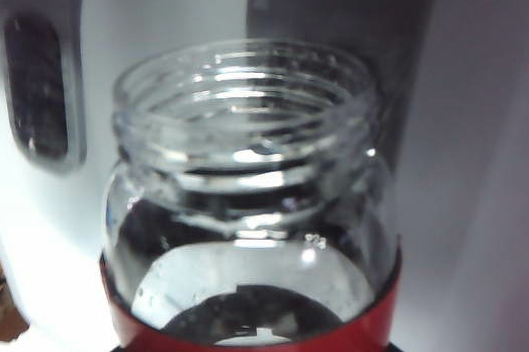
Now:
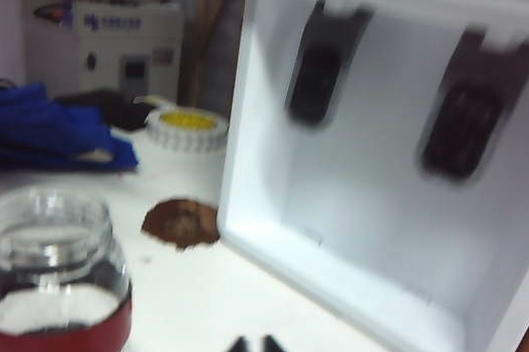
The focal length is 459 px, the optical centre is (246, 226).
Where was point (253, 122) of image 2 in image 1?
[0, 155]
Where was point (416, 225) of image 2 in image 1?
hidden
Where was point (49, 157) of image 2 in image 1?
out of view
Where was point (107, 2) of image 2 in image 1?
out of view
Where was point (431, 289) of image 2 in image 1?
out of view
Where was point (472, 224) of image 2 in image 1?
hidden
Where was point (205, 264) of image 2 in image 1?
out of view
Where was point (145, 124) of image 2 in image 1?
out of view
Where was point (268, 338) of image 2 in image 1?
out of view
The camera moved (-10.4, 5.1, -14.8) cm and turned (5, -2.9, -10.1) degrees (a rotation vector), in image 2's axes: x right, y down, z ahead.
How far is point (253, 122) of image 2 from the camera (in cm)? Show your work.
In image 1: (0, 155)
Lens distortion: small
Corrected for the turn = (0, 155) rotated by (-5, 2.9, 10.1) degrees = (44, 158)
Parallax in x = 44 - 253 = -209 px
Pixels from centre = 44 - 246 = -202 px
Depth = (focal length × move right - pixels from centre × move ahead) / parallax = (459 × (-10.4) - (-202) × (-14.8)) / (-209) = (-4773.6 - 2989.6) / (-209) = -7763.2 / (-209) = 37.1 cm
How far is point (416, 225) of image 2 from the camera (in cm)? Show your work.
In image 1: hidden, so can't triangulate
Depth ≈ 34.1 cm
